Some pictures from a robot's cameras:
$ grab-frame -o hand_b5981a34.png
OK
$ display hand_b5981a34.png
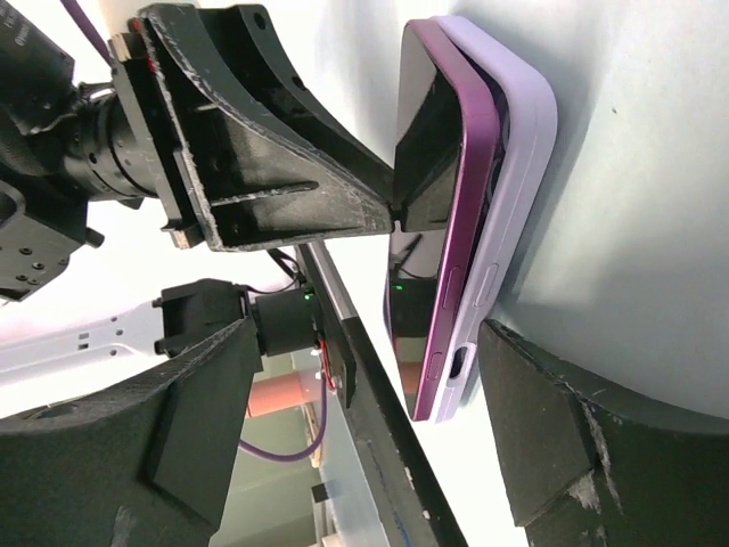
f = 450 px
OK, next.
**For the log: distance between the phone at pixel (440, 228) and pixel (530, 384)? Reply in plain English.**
5 cm

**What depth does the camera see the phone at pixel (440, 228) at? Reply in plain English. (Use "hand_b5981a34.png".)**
Roughly 13 cm.

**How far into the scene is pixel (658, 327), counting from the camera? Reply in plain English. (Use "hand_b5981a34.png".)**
Approximately 9 cm.

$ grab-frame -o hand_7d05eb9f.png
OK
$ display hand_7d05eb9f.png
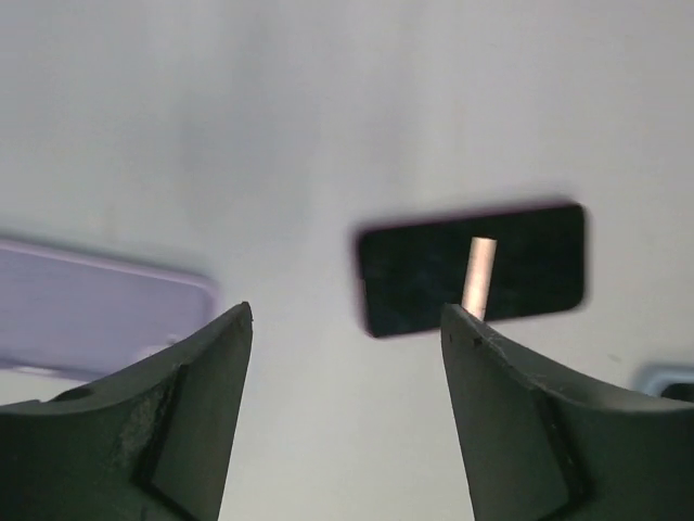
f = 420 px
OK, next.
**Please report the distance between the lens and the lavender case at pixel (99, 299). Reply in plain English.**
I'd say 25 cm.

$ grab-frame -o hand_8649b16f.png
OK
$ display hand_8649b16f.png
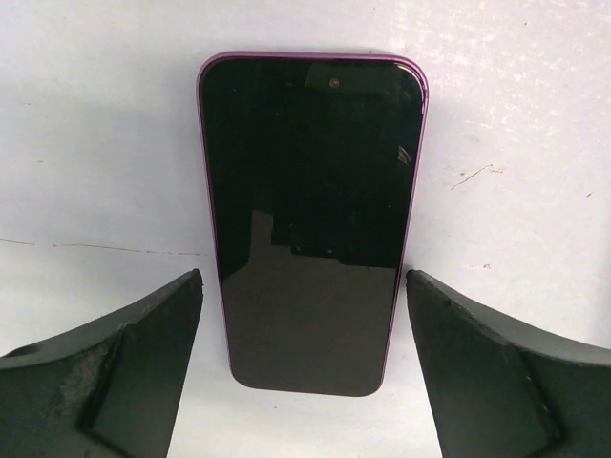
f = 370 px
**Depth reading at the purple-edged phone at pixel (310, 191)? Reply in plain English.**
Around 13 cm.

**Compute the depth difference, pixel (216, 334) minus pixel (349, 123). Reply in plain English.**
6 cm more distance.

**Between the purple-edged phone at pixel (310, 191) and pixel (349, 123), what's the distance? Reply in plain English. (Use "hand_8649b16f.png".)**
Just about 3 cm.

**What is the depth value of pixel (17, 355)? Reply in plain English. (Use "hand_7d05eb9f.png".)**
It's about 25 cm away.

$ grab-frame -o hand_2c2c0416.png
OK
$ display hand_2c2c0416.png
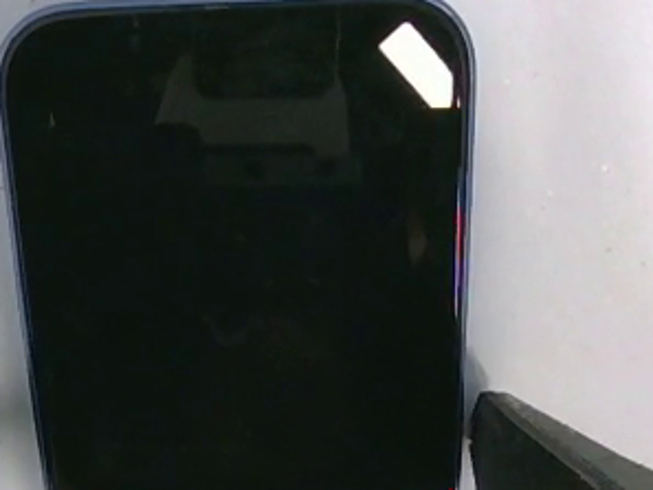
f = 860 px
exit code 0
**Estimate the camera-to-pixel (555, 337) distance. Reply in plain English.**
The depth is 15 cm.

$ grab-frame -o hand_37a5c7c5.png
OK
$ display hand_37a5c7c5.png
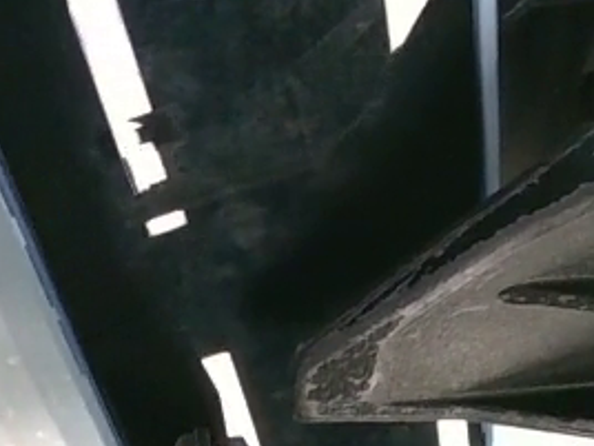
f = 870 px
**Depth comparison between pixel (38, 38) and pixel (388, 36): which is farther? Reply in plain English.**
The farther one is pixel (388, 36).

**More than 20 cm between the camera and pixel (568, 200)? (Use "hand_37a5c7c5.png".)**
no

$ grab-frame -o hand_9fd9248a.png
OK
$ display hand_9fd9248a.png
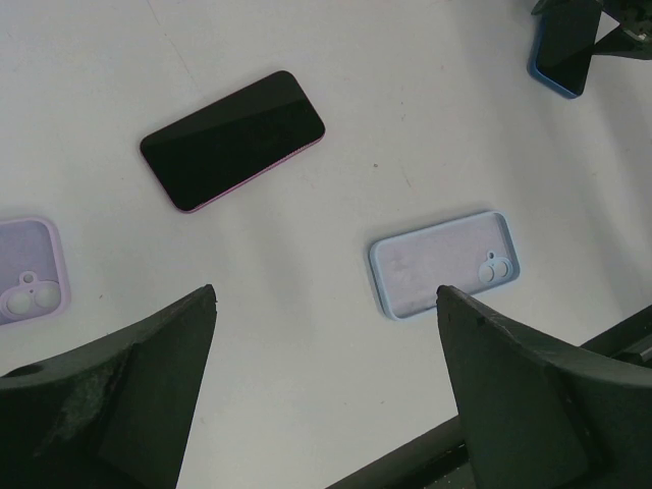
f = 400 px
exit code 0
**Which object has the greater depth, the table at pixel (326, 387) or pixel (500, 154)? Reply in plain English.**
I'd go with pixel (500, 154).

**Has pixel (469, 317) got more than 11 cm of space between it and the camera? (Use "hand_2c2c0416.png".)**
yes

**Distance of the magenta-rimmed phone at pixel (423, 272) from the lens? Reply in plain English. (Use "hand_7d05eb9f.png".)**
That's 26 cm.

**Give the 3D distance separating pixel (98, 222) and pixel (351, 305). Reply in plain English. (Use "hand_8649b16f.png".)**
Looks like 11 cm.

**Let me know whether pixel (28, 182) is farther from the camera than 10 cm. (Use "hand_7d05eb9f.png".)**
yes

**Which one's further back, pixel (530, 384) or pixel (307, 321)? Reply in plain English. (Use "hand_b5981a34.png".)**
Looks like pixel (307, 321).

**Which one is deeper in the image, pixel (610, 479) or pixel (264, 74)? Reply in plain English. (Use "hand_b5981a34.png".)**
Pixel (264, 74) is the more distant one.

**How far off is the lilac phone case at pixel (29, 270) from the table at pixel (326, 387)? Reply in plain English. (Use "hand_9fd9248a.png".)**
25 cm or so.

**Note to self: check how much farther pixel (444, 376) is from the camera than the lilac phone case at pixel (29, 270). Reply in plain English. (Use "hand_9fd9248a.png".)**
Close to 8 cm.

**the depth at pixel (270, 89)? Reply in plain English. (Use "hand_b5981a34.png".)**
Estimated at 21 cm.

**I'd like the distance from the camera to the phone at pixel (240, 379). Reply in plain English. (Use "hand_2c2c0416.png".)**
Its depth is about 14 cm.

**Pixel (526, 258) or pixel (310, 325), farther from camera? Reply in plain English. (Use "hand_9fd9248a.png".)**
Pixel (526, 258) is further away.

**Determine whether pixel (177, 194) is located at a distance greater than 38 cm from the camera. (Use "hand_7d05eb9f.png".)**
no

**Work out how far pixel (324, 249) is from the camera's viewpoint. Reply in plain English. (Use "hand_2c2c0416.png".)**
I'd estimate 14 cm.

